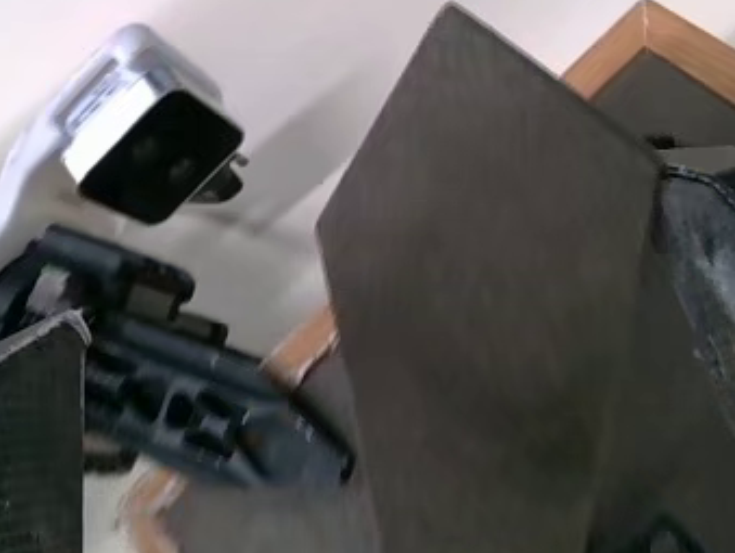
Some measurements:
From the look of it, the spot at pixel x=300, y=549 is 197 millimeters from the camera.
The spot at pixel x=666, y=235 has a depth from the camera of 96 millimeters.
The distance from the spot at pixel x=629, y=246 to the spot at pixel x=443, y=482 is 52 millimeters.
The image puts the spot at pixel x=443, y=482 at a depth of 139 millimeters.
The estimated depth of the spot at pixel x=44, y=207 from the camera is 213 millimeters.
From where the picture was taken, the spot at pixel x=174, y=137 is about 212 millimeters away.
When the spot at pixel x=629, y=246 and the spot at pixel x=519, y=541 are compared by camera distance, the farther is the spot at pixel x=519, y=541.
